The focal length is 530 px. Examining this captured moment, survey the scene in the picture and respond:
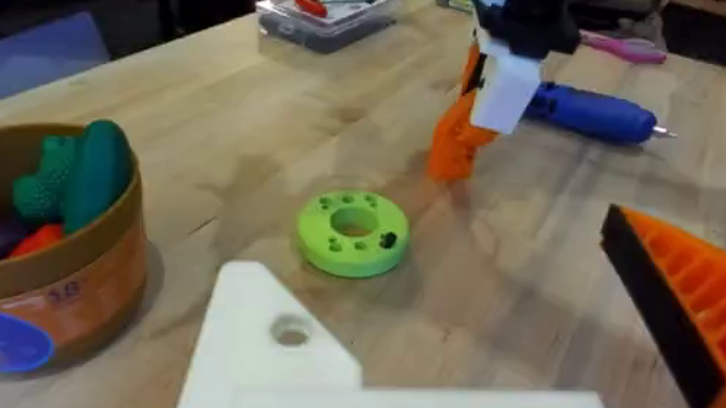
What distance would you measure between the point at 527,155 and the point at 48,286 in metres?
0.448

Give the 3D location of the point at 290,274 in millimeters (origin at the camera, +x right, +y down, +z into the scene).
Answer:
(-53, 52, 392)

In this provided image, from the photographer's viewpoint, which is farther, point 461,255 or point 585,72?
point 585,72

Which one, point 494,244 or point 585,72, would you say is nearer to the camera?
point 494,244

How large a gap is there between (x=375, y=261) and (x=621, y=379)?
0.586ft

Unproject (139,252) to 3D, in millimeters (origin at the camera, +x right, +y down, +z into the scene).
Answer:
(-140, 30, 330)

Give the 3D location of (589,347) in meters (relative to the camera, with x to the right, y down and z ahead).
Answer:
(0.155, 0.098, 0.363)

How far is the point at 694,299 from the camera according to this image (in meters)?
0.128

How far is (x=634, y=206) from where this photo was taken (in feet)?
1.645

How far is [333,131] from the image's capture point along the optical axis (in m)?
0.561

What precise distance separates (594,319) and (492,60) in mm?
202

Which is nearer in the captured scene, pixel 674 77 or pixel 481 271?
pixel 481 271

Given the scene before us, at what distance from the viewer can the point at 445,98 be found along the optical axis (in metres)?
0.646

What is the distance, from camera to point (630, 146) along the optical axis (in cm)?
58.9

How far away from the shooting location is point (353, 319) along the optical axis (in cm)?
36.4

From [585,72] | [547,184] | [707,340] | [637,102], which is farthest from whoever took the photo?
[585,72]

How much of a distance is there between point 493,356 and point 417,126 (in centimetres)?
30.3

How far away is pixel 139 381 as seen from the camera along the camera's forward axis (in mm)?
314

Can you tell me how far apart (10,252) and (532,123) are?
51.8 cm

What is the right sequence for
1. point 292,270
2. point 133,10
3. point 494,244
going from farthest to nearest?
point 133,10 → point 494,244 → point 292,270

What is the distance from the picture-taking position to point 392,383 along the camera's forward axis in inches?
12.87

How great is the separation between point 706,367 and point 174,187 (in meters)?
0.426

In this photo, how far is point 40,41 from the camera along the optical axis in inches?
55.79
